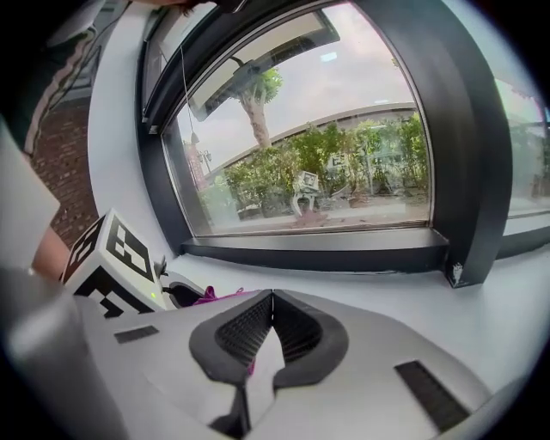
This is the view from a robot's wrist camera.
Tell me the distance between the camera and pixel x=245, y=283.
Roughly 276mm.
Depth estimate for pixel x=242, y=257, please.
Roughly 338mm.
What depth would a depth sensor at the camera report for pixel x=191, y=278?
Roughly 348mm.
Need the closer of pixel x=250, y=223 and pixel x=262, y=139 to the camera.
Pixel x=262, y=139.
